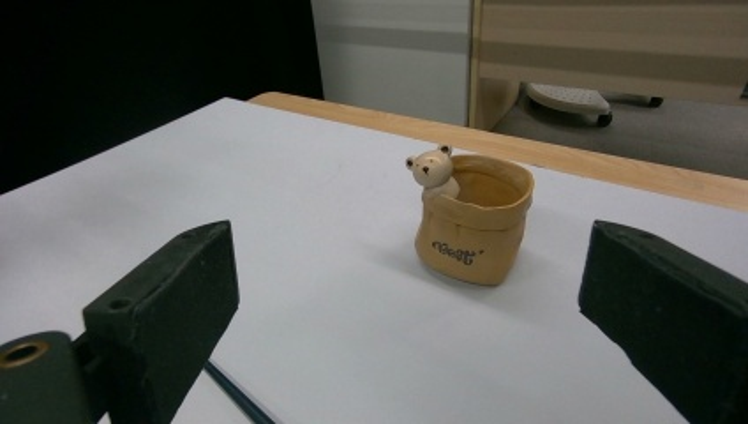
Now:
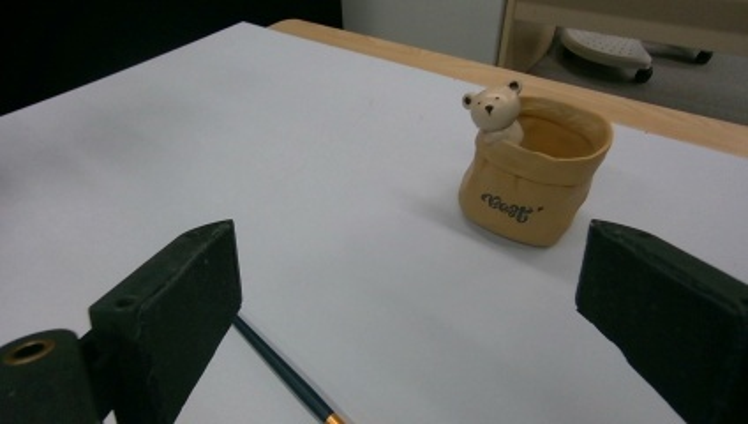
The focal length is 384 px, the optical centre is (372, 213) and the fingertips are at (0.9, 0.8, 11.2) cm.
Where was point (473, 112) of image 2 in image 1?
[414, 172]
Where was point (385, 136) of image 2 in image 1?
[352, 195]
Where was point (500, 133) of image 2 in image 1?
[438, 189]
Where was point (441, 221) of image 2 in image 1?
[401, 268]
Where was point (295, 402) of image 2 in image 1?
out of view
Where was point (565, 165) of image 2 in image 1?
[494, 212]
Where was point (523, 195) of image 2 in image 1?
[465, 240]
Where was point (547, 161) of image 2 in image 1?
[479, 210]
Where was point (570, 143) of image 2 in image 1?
[505, 193]
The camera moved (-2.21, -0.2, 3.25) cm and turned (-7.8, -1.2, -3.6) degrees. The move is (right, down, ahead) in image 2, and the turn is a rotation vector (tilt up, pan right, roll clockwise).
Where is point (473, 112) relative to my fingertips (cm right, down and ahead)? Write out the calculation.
In image 1: (414, 172)
Lens distortion: small
Corrected for the turn = (414, 172) rotated by (7.8, 1.2, 3.6) degrees = (428, 121)
Shift in x = 428 - 473 = -45 px
Pixels from centre = 428 - 372 = 56 px
Depth = (focal length × move right - pixels from centre × move ahead) / shift = (384 × (-2.21) - 56 × 3.25) / (-45) = (-848.64 - 182) / (-45) = -1030.64 / (-45) = 22.9 cm
Right of the camera = (x - centre x) × depth / focal length = (473 - 372) × 22.9 / 384 = 6.0 cm
Down from the camera = (y - centre y) × depth / focal length = (112 - 213) × 22.9 / 384 = -6.0 cm
From the fingertips = (right, down, depth) - fingertips = (6.0, -6.0, 22.9) - (0.9, 0.8, 11.2) = (5.1, -6.8, 11.7) cm
Would closing now pinch that exact spot? no
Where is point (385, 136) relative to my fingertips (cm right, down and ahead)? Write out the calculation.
In image 1: (352, 195)
Lens distortion: small
Corrected for the turn = (352, 195) rotated by (7.8, 1.2, 3.6) degrees = (363, 141)
Shift in x = 363 - 385 = -22 px
Pixels from centre = 363 - 372 = -9 px
Depth = (focal length × move right - pixels from centre × move ahead) / shift = (384 × (-2.21) - (-9) × 3.25) / (-22) = (-848.64 - (-29.25)) / (-22) = -819.39 / (-22) = 37.2 cm
Right of the camera = (x - centre x) × depth / focal length = (385 - 372) × 37.2 / 384 = 1.3 cm
Down from the camera = (y - centre y) × depth / focal length = (136 - 213) × 37.2 / 384 = -7.5 cm
From the fingertips = (right, down, depth) - fingertips = (1.3, -7.5, 37.2) - (0.9, 0.8, 11.2) = (0.4, -8.3, 26.0) cm
Would closing now pinch that exact spot? no
